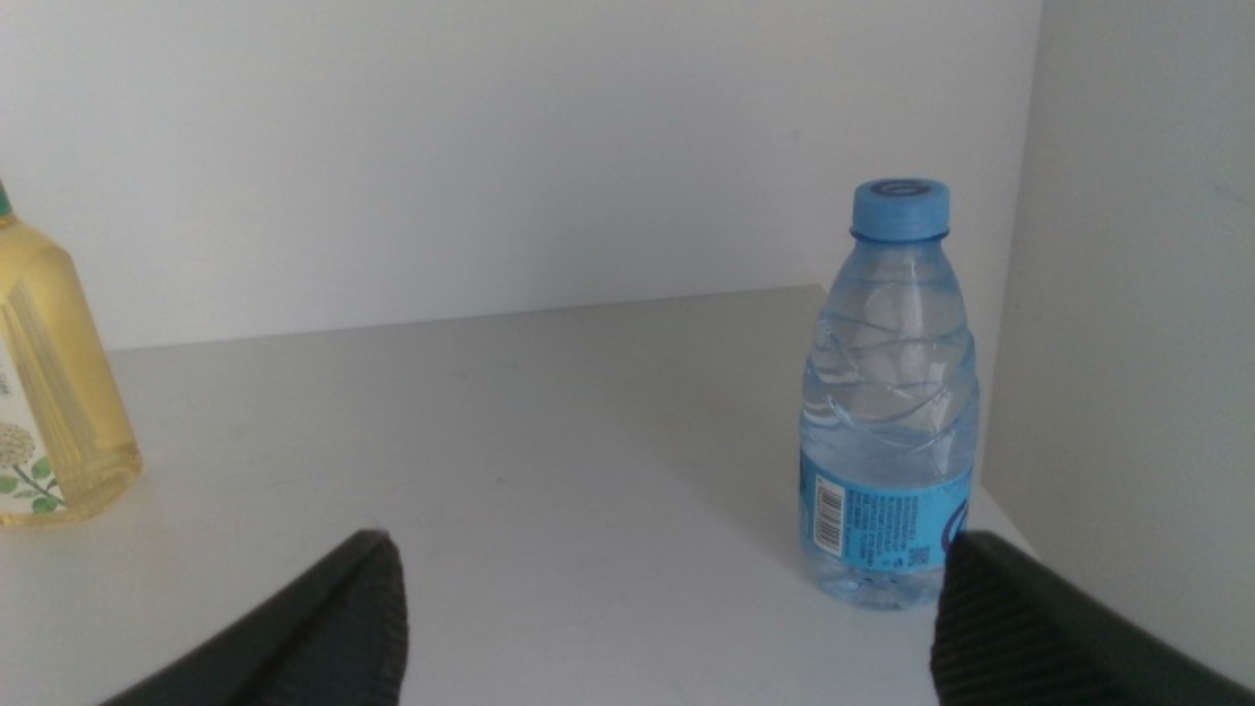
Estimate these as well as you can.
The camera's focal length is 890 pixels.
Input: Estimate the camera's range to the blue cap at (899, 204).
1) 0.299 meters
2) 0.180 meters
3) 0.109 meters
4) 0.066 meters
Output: 1
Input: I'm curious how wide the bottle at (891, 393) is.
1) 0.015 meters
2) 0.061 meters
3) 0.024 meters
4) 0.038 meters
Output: 2
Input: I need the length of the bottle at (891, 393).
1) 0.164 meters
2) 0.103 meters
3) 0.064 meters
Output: 1
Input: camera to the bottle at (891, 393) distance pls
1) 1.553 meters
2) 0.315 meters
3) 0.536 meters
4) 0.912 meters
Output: 2
